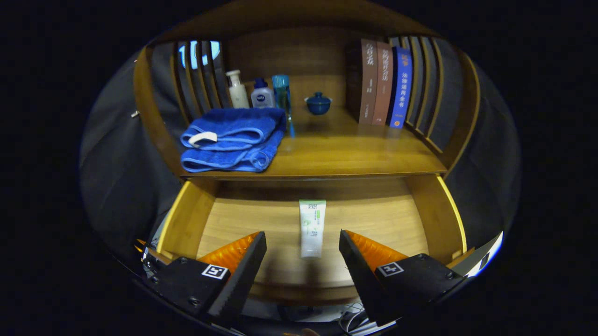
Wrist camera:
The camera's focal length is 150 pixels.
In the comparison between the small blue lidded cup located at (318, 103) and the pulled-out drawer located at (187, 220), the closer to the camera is the pulled-out drawer.
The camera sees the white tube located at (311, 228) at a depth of 10.3 inches.
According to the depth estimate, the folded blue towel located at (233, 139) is 8.7 inches from the camera.
